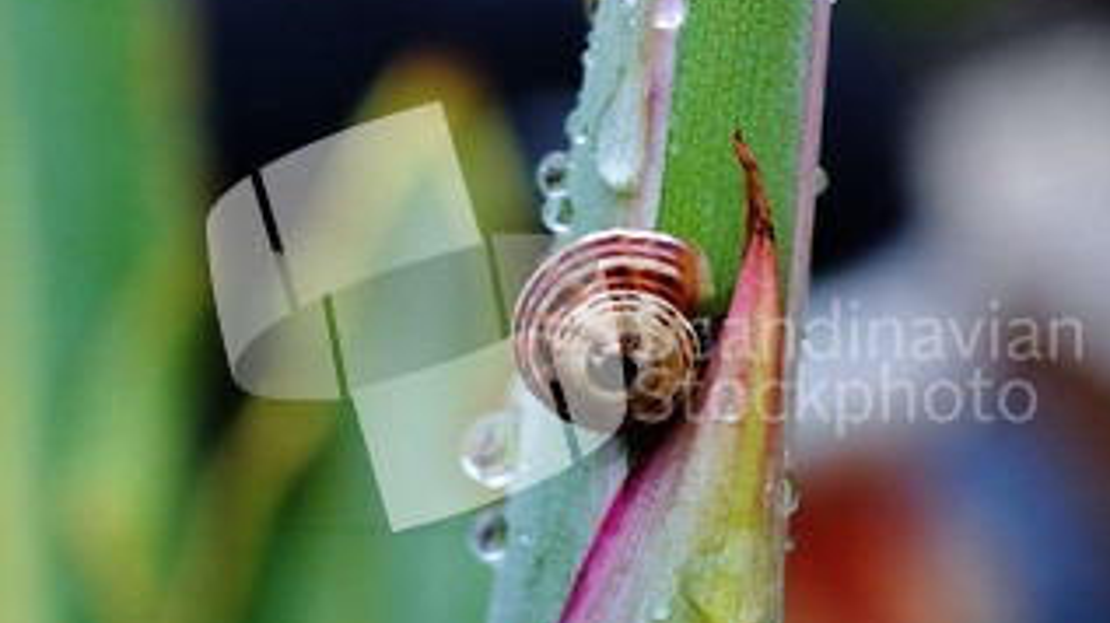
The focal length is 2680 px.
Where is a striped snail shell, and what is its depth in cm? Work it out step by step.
Pixel: (614, 327)
Opposite edges: (555, 411), (677, 239)
Size in the image = sqrt((677 - 555)^2 + (411 - 239)^2) = 211 px
True size ≈ 1.2 cm
Depth = focal length * true size / size in the image = 2680 * 1.2 / 211 = 15.2 cm
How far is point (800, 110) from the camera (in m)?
0.152
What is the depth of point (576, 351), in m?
0.155
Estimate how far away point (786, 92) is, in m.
0.151
